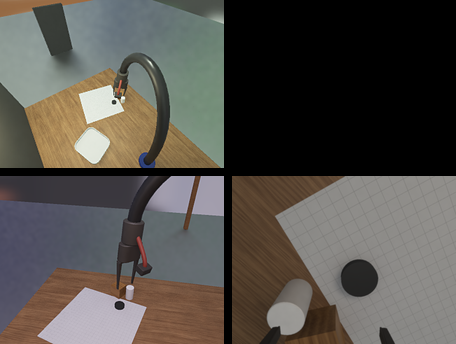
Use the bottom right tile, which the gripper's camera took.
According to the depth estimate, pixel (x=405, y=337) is 21.9 centimetres from the camera.
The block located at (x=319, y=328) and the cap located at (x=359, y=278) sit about 6.1 centimetres from each other.
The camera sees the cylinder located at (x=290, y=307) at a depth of 14.4 centimetres.
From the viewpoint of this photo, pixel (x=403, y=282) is 20.0 centimetres away.
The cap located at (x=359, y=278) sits 18.4 centimetres from the camera.
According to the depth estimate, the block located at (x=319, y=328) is 16.7 centimetres from the camera.
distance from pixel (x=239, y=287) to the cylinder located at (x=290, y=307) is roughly 8.6 centimetres
